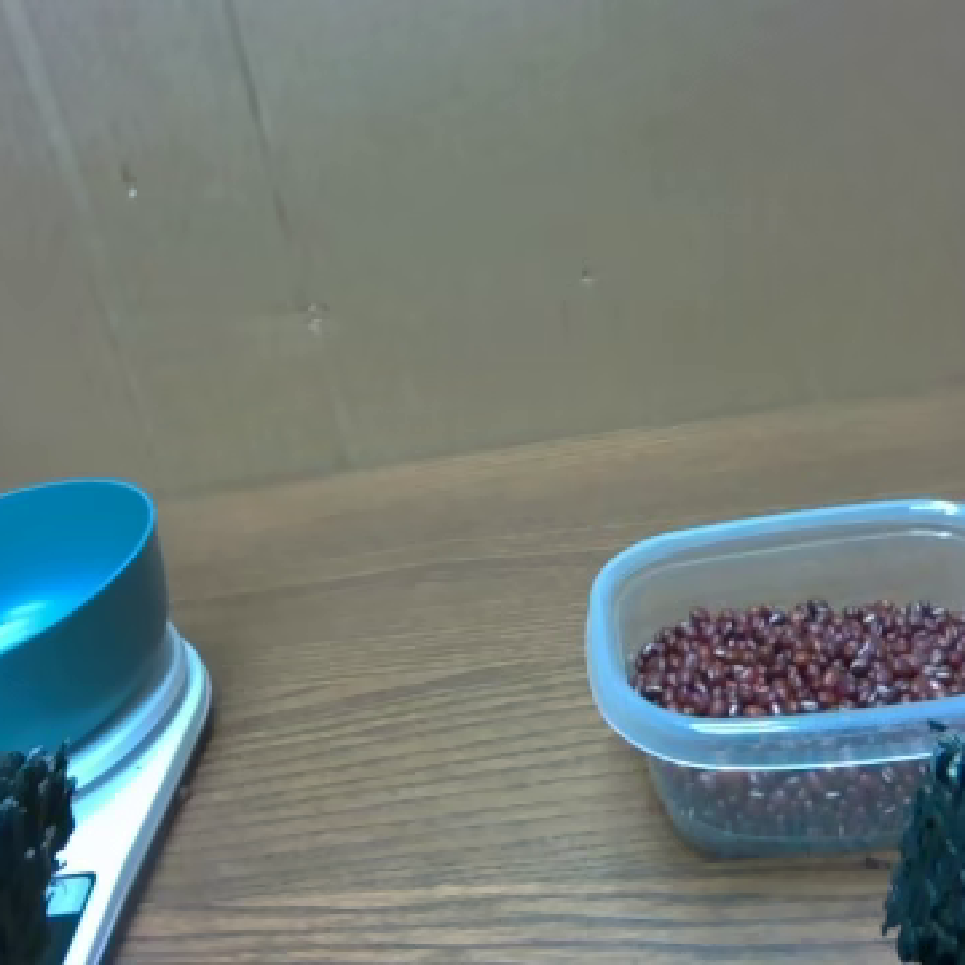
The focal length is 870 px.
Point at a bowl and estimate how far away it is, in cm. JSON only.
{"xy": [778, 786], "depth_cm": 25.6}
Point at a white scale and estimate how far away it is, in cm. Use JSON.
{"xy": [130, 765], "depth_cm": 35.1}
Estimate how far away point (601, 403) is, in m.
0.62
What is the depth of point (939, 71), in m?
0.52
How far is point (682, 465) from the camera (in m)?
0.56
